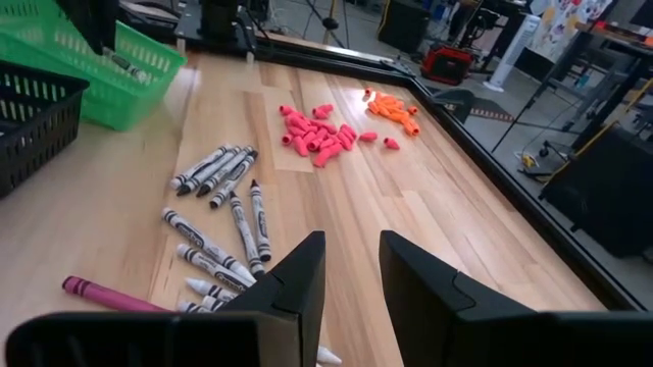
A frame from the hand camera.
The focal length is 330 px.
between the silvery crayon at [263, 249] and the grey crayon at [230, 185], the one farther from the fingertips is the grey crayon.
Horizontal side of the fingertips where the green tray at [128, 101] appears: left
For the silvery crayon at [263, 249] versus the green tray at [128, 101] in the camera frame, the vertical direction is down.
